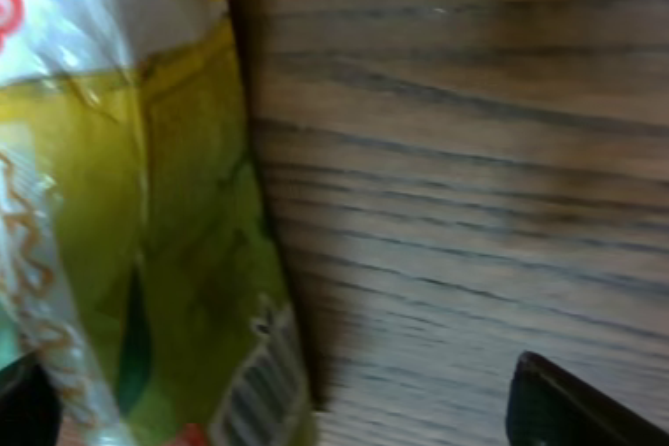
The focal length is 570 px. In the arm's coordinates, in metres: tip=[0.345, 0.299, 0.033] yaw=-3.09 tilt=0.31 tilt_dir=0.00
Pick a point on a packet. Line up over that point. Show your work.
Packet: pixel (25, 0)
Where the gripper would land: (334, 264)
Error right in the picture ~ -0.031 m
Error up in the picture ~ 0.061 m
Picture right, in the arm's axes = (cos(yaw), sin(yaw)) = (cos(-3.09), sin(-3.09)) = (-0.999, -0.052)
Picture up, in the arm's axes = (-sin(yaw), cos(yaw)) = (0.052, -0.999)
Move = error right * picture right + error up * picture up = -0.031 * (-0.999, -0.052) + 0.061 * (0.052, -0.999) = (0.034, -0.059) m
Goal = tip + move = (0.345, 0.299) + (0.034, -0.059) = (0.379, 0.240) m
Length of the move = sqrt(0.034**2 + (-0.059)**2) = 0.068 m
Lined up already (within 0.02 m)? 0.068 >= 0.02, so no
